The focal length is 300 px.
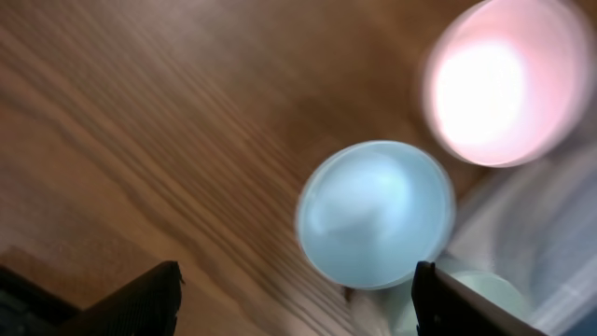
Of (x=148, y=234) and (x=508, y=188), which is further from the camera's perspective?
(x=508, y=188)

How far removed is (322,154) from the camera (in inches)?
10.30

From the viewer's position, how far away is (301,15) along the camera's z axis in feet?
0.770

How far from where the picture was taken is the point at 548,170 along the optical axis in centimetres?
27.7

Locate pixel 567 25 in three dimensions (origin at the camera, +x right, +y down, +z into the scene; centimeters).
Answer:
(18.8, -10.0, 21.0)

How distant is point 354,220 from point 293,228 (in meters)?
0.056

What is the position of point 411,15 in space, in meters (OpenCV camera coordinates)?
(0.091, -0.124, 0.243)

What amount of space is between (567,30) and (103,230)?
390 mm

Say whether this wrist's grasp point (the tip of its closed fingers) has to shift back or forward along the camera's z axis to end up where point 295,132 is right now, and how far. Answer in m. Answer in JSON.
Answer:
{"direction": "forward", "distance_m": 0.159}

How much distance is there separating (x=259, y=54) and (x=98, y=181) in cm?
16.8

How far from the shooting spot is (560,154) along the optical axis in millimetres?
275

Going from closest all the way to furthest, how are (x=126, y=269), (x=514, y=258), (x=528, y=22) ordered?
1. (x=528, y=22)
2. (x=126, y=269)
3. (x=514, y=258)

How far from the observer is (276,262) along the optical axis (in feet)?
0.920

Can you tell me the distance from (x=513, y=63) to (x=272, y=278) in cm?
26.6

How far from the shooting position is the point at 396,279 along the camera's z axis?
265 mm

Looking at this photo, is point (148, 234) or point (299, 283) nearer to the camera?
point (148, 234)

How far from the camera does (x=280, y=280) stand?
285 mm

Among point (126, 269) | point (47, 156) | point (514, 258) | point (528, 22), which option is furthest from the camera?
point (514, 258)

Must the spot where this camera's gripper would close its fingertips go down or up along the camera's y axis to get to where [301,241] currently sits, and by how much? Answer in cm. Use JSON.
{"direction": "down", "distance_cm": 3.1}

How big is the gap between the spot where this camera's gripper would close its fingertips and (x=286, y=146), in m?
0.170

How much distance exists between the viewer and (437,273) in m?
0.082

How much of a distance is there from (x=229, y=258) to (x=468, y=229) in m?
0.229

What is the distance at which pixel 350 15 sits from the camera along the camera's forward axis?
238mm

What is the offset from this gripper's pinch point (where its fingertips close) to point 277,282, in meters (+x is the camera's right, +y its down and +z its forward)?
(-0.019, 0.073, 0.190)

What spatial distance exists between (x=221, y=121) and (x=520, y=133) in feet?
0.776

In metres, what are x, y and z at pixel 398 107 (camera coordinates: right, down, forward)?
(0.086, -0.053, 0.259)
